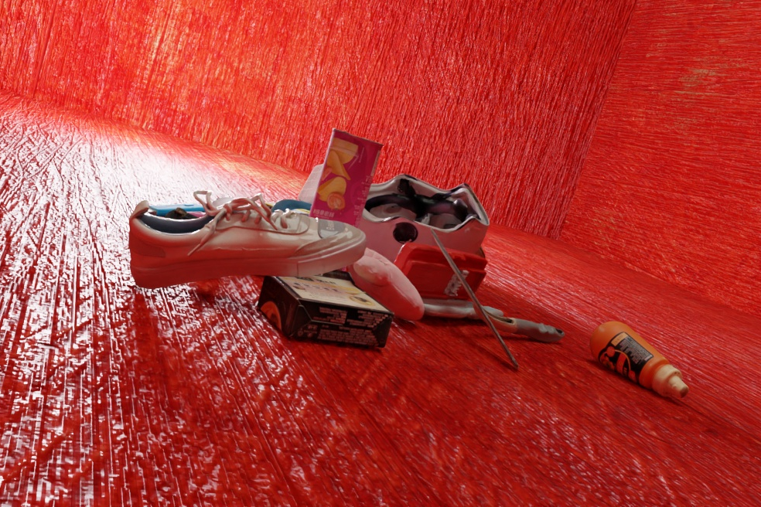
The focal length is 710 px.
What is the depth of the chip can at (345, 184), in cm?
92.9
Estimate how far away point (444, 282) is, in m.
0.977
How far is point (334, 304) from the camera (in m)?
0.740
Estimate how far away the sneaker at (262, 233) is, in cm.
73.6
